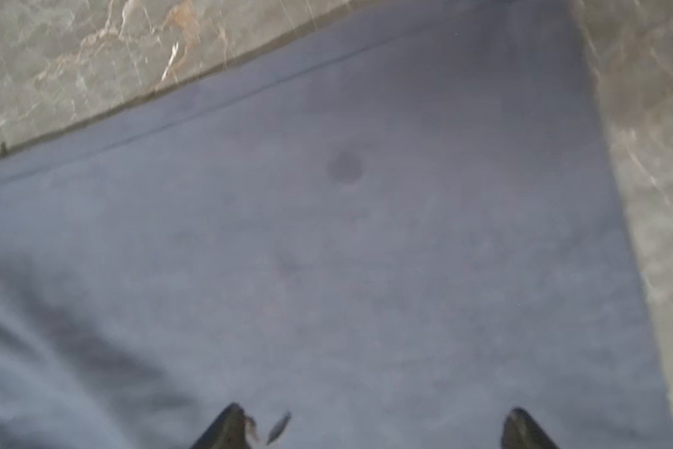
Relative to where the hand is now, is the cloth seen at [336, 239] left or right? left
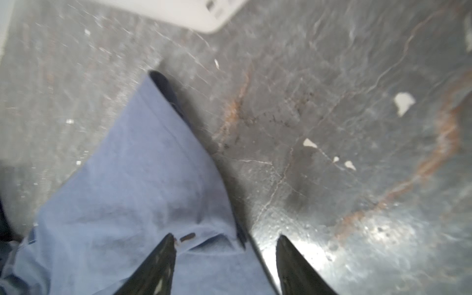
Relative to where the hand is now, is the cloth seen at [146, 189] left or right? left
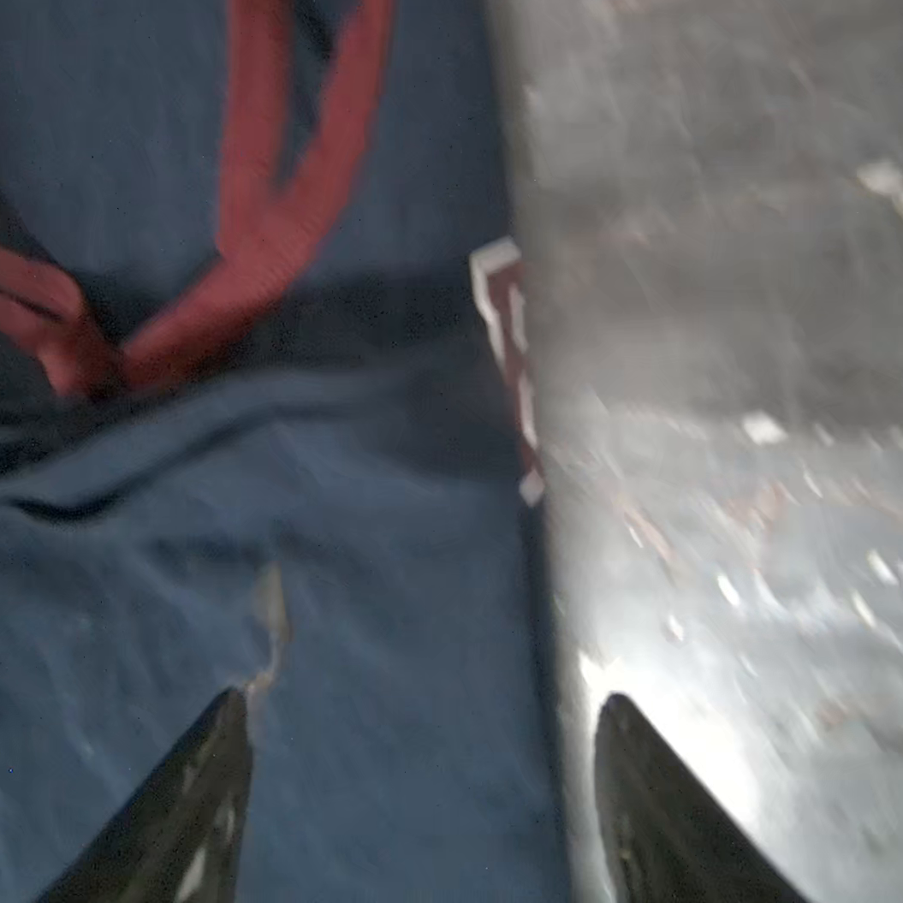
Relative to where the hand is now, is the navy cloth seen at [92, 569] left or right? left
